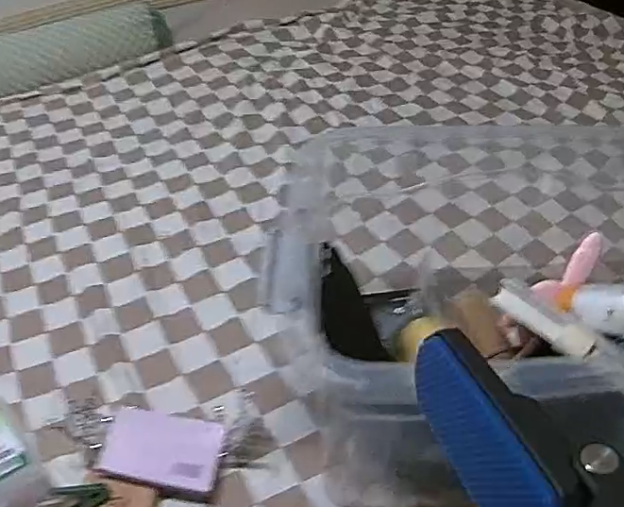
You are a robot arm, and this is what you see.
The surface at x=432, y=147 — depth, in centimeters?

47.4 cm

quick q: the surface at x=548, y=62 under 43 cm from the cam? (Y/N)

N

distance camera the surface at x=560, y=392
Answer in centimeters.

28.7 cm

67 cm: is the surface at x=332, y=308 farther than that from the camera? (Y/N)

N

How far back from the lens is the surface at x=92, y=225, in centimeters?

68.2 cm

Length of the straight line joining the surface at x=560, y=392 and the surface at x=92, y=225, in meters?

0.577 m

